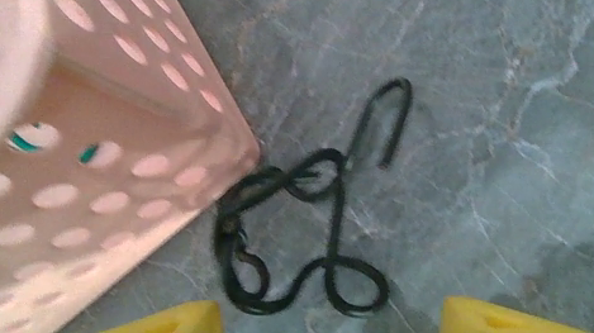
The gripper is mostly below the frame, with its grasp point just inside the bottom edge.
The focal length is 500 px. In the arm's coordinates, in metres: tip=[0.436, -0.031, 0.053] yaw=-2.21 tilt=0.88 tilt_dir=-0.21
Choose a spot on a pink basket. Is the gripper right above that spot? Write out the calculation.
Pink basket: pixel (69, 125)
Spot straight below the gripper: (393, 315)
Error right in the picture ≈ -0.034 m
Error up in the picture ≈ 0.033 m
Picture right, in the arm's axes = (cos(yaw), sin(yaw)) = (cos(-2.21), sin(-2.21)) = (-0.597, -0.803)
Picture up, in the arm's axes = (-sin(yaw), cos(yaw)) = (0.803, -0.597)
Move = error right × picture right + error up × picture up = -0.034 × (-0.597, -0.803) + 0.033 × (0.803, -0.597) = (0.047, 0.008) m
New position = tip + move = (0.436, -0.031) + (0.047, 0.008) = (0.483, -0.023) m
Length of the move = √(0.047² + 0.008²) = 0.048 m
Lined up (within 0.02 m)? 0.048 ≥ 0.02, so no
